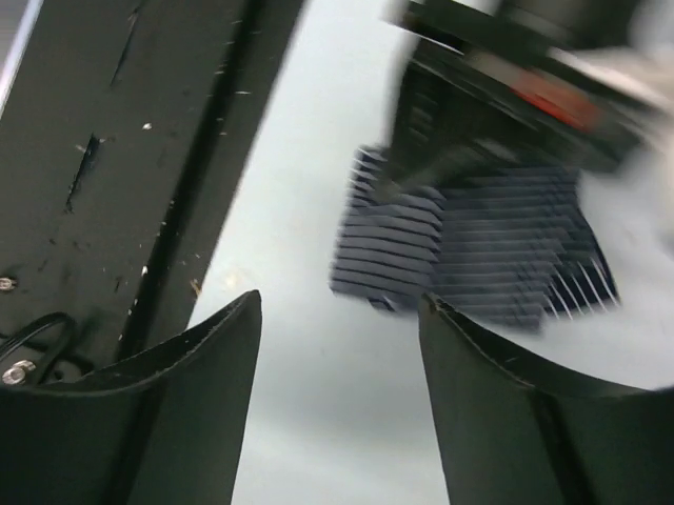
Camera-to-spot at pixel (26, 206) range? Use a full sentence. Looking through the camera, the spot at pixel (26, 206) is about 25.0 cm away.
Hey, which is nearer the camera, the spot at pixel (595, 19) or the spot at pixel (226, 88)? Use a full sentence. Of the spot at pixel (595, 19) and the spot at pixel (226, 88), the camera is closer to the spot at pixel (595, 19).
How far off is the spot at pixel (309, 216) from the spot at pixel (356, 114)? Use a full sentence. The Euclidean distance from the spot at pixel (356, 114) to the spot at pixel (309, 216) measures 7.2 cm.
If I'm looking through this camera, how far away is the spot at pixel (356, 114)? Use a full sentence. The estimated depth of the spot at pixel (356, 114) from the camera is 26.2 cm.
From where this photo was taken, how far away is the spot at pixel (309, 216)? Use a full sentence. The distance from the camera to the spot at pixel (309, 216) comes out to 26.0 cm.
How far is the spot at pixel (373, 245) from where the picture was taken? Use a full sentence. The distance from the camera to the spot at pixel (373, 245) is 24.1 cm.
Is the spot at pixel (652, 338) less than 64 cm out from the lens? Write 1 for yes and 0 for no. 1
